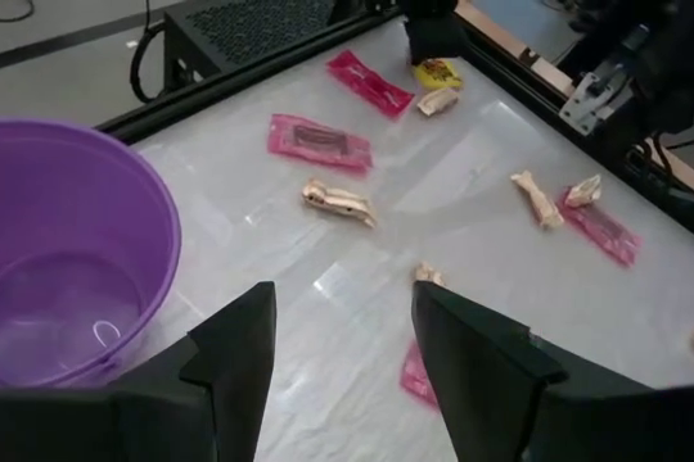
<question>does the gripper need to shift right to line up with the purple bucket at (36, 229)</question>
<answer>No.</answer>
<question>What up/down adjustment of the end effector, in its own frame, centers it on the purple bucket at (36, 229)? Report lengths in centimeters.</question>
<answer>Down by 3.3 cm.</answer>
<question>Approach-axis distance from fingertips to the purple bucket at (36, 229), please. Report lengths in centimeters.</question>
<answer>15.9 cm.</answer>
